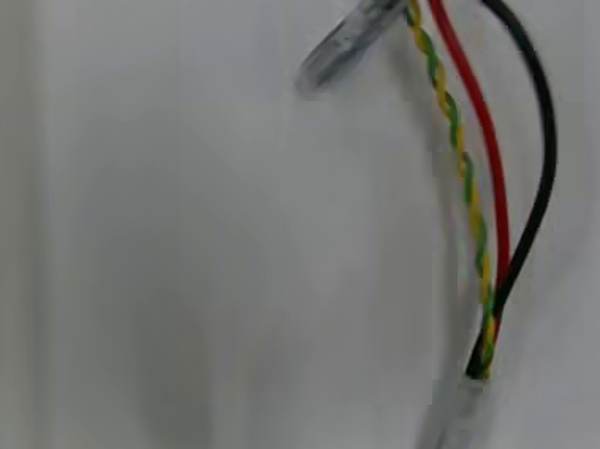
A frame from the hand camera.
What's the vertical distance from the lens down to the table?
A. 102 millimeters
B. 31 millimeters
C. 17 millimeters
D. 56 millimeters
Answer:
A
